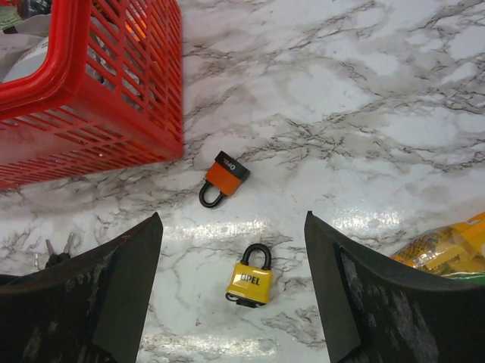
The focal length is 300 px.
How far do I shift left or right to line up with the yellow padlock located at 248,289? [cm] Format: JSON Use signs: + is right.
Answer: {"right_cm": 1.0}
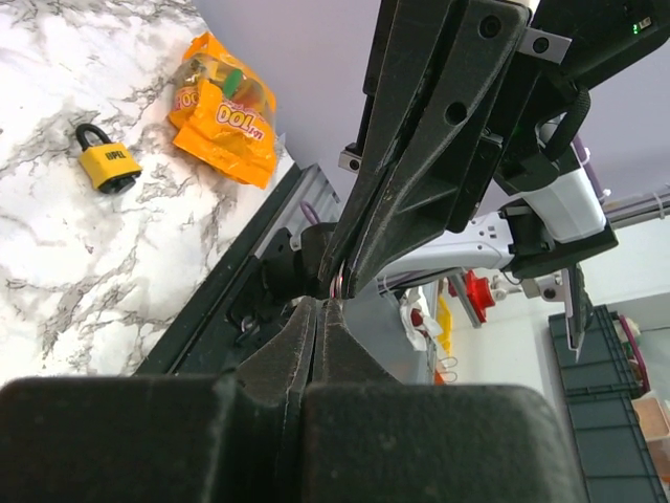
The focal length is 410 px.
How far do I shift left or right to line up with the orange snack packet located at 224,107? [cm] Format: JSON Positive means right.
Answer: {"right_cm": -13.6}
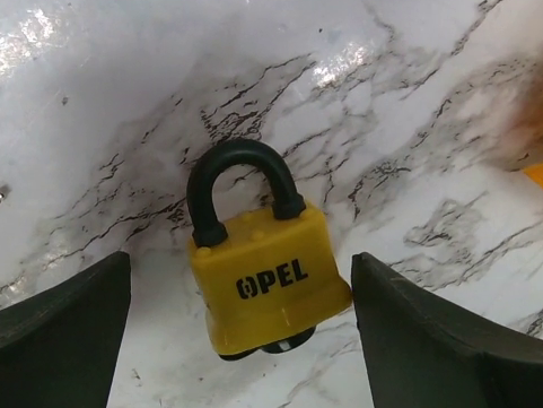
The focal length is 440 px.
How far do I shift left or right to line up with the marble located at 75,63? [cm] Format: JSON Positive means right.
Answer: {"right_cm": -4.6}
